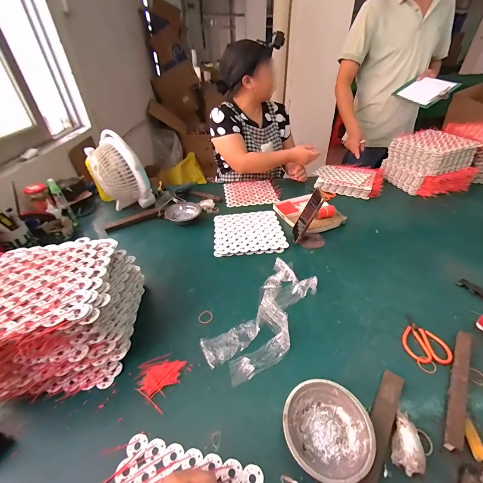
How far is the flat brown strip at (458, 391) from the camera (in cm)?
43.8
